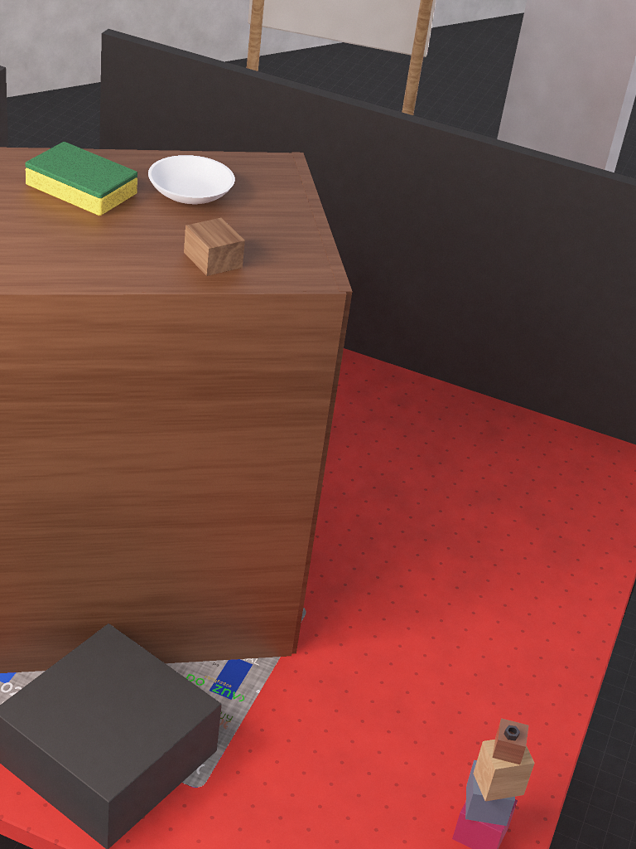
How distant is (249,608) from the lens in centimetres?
153.9

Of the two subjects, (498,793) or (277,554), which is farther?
(277,554)

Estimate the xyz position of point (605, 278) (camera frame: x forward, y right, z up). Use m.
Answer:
(1.870, 0.393, 0.199)

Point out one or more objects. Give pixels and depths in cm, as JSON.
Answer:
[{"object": "nut", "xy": [512, 730], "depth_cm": 133.4}, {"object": "sponge", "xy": [81, 178], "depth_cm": 135.0}]

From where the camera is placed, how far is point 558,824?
90.65 inches

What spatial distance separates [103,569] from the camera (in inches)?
57.48

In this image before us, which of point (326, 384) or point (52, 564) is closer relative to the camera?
point (326, 384)

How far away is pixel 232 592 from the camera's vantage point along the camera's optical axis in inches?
59.74

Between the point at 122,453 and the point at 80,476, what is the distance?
1.94 inches

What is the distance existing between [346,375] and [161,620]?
0.638 m

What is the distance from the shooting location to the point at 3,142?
2.147 m

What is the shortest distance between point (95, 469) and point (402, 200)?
74.3 centimetres

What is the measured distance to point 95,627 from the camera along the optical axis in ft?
4.966

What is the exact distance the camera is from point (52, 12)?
13.347 ft

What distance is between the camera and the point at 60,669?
1445 mm

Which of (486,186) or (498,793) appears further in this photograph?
(486,186)

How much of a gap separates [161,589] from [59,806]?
0.250 meters

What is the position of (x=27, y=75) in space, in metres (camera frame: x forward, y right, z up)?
(4.143, -0.879, 1.057)
